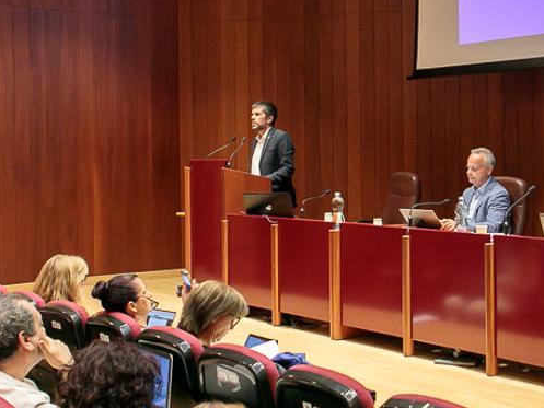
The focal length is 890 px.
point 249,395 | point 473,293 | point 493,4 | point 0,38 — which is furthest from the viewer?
point 0,38

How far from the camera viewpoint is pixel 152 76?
8031mm

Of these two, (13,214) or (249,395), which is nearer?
(249,395)

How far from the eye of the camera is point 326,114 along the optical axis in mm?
7539

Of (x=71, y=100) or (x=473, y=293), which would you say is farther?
(x=71, y=100)

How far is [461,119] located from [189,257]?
7.53ft

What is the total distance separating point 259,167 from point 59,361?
10.0ft

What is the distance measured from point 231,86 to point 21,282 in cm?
235

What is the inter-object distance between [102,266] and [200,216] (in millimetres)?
2121

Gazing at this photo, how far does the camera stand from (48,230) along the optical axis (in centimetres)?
757

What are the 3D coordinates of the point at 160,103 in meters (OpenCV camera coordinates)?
(-0.97, -0.89, 8.10)

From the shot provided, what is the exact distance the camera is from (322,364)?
4.28 m

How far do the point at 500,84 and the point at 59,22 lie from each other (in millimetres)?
3622

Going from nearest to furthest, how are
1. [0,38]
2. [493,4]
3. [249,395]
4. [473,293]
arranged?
[249,395] < [473,293] < [493,4] < [0,38]

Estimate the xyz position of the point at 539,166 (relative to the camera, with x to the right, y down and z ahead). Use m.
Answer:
(1.91, -0.26, 6.19)

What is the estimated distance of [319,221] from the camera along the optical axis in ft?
16.0

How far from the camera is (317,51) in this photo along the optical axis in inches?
297

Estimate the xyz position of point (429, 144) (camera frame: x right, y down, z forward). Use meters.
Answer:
(1.24, -0.47, 6.95)

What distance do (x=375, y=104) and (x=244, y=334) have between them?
2.75 m

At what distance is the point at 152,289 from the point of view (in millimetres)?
7160

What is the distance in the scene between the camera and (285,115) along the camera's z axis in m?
7.76

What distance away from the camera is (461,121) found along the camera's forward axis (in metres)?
6.72

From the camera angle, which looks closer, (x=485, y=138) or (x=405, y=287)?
(x=405, y=287)
